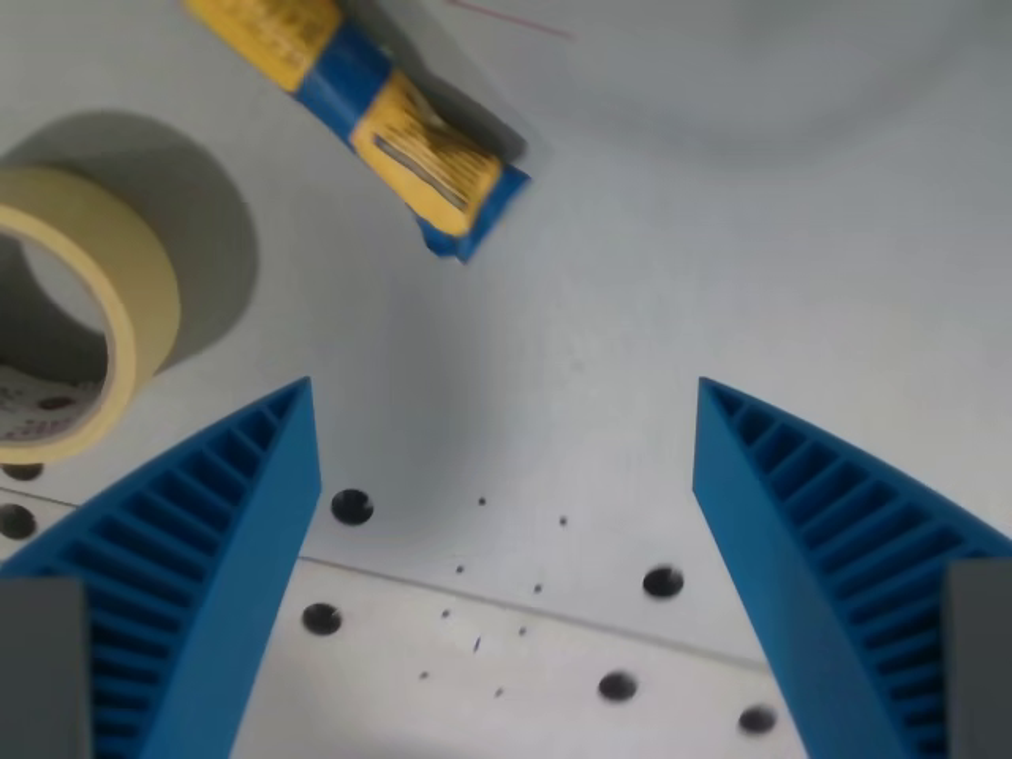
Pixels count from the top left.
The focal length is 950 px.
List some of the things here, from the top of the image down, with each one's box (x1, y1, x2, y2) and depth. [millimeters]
yellow and blue bar: [187, 0, 530, 261]; 319 mm
beige masking tape roll: [0, 168, 180, 463]; 322 mm

